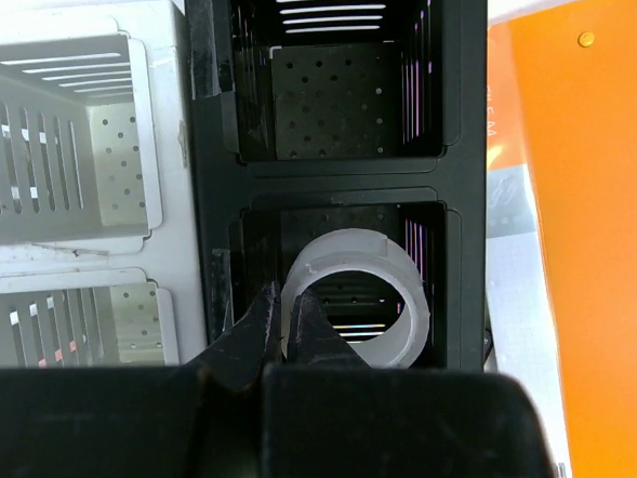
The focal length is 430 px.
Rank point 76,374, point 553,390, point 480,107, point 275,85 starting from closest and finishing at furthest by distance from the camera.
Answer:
1. point 76,374
2. point 480,107
3. point 275,85
4. point 553,390

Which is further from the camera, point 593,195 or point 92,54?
point 593,195

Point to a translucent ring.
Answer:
[409, 309]

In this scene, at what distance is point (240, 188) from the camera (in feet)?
0.514

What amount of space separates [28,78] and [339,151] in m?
0.158

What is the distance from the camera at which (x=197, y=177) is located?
159 mm

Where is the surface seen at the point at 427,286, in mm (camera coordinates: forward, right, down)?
(180, 46, 20)

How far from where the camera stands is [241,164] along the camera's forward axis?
156 millimetres

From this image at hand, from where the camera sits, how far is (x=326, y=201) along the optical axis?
15.6 cm

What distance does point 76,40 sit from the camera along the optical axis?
0.153m

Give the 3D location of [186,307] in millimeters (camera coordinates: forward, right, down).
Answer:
(163, -51, 27)

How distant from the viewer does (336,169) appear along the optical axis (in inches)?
6.11

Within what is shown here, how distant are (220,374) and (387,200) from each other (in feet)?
0.327

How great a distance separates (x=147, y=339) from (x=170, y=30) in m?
0.195

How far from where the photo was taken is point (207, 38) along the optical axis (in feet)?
0.495

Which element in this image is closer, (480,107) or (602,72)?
(480,107)

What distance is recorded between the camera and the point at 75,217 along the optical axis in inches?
9.24

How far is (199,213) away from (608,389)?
270 millimetres
